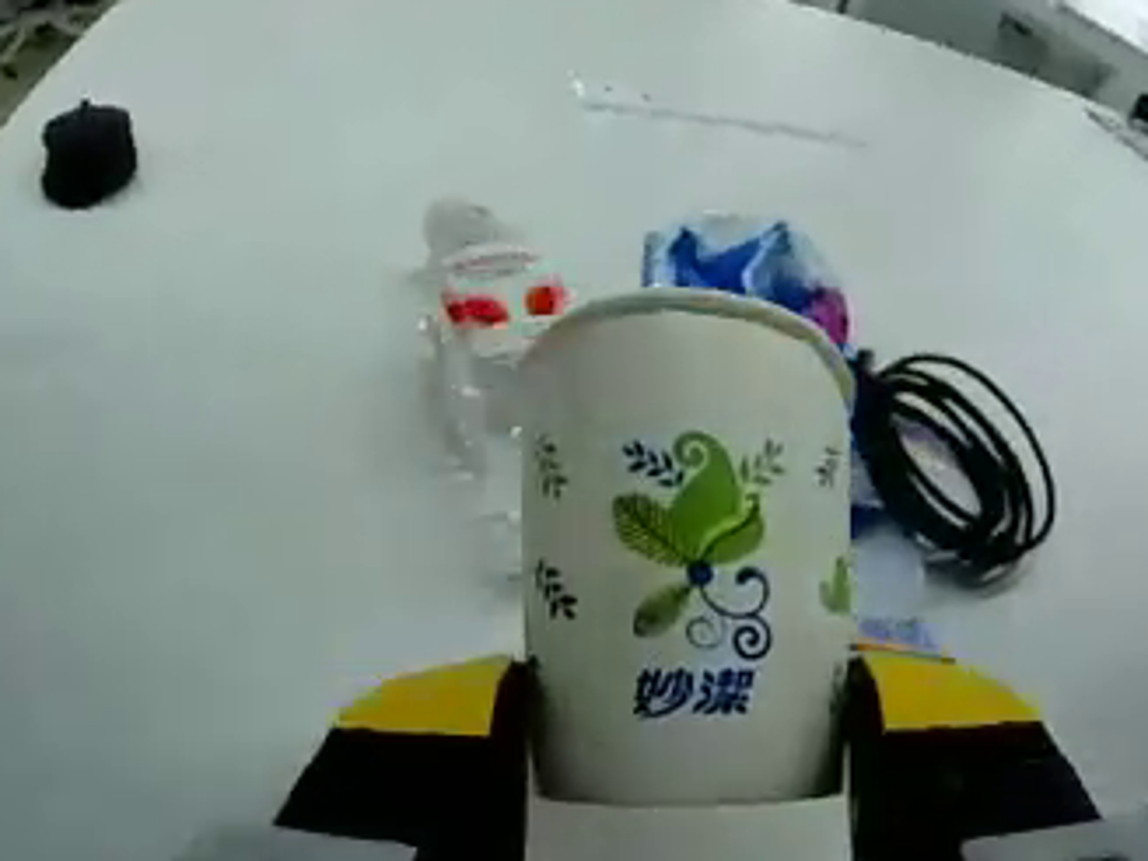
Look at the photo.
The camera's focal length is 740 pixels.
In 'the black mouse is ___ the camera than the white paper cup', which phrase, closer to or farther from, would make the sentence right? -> farther from
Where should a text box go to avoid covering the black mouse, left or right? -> right
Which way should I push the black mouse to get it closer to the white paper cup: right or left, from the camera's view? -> right
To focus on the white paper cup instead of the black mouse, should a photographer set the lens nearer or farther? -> nearer
